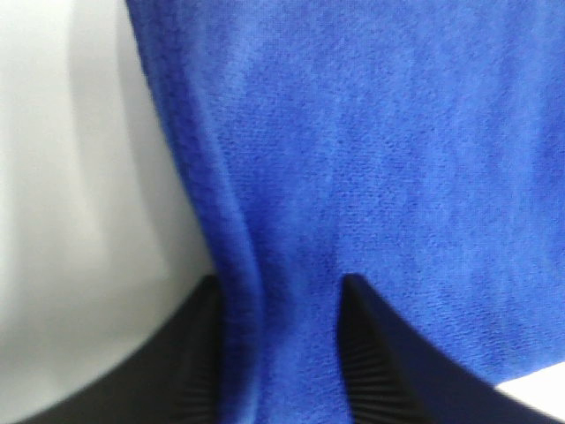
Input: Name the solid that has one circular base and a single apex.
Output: A cone
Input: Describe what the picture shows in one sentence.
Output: A blue piece of fabric lies on a pale surface, with dark, blurry gripper fingers at the bottom edge.
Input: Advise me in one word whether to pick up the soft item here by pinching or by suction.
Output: Pinching
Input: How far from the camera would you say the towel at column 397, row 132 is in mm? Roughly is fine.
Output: 134
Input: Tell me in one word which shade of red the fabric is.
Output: Blue
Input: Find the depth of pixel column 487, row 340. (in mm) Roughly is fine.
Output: 153
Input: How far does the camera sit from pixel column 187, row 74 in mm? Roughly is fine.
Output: 102
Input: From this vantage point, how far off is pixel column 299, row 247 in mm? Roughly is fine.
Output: 119
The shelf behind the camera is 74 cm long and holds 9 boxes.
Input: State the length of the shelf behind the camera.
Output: 74 cm
